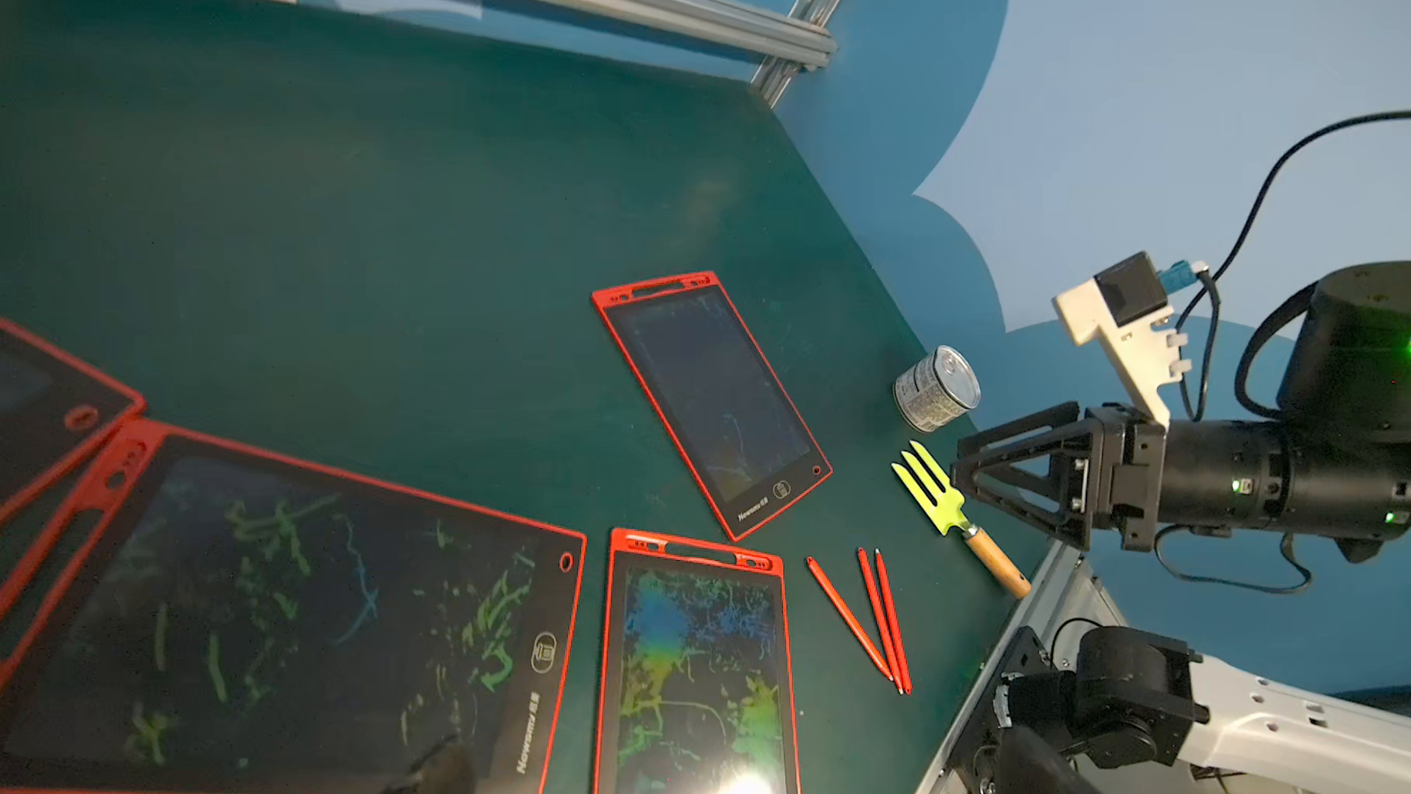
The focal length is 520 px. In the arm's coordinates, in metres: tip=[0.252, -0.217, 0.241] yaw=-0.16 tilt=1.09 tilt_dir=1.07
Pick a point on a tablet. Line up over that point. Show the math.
Tablet: pixel (711, 385)
Where the gripper would land: (492, 752)
Error right in the image ≈ 0.122 m
Error up in the image ≈ 0.256 m
Image right, in the arm's axes = (cos(yaw), sin(yaw)) = (cos(-0.16), sin(-0.16)) = (0.987, -0.159)
Image up, in the arm's axes = (-sin(yaw), cos(yaw)) = (0.159, 0.987)
Move = error right * image right + error up * image up = 0.122 * (0.987, -0.159) + 0.256 * (0.159, 0.987) = (0.161, 0.233) m
Target = tip + move = (0.252, -0.217) + (0.161, 0.233) = (0.413, 0.016) m
Distance to move = sqrt(0.161^2 + 0.233^2) = 0.283 m
Lined up to begin with (within 0.02 m)? 0.283 >= 0.02, so no
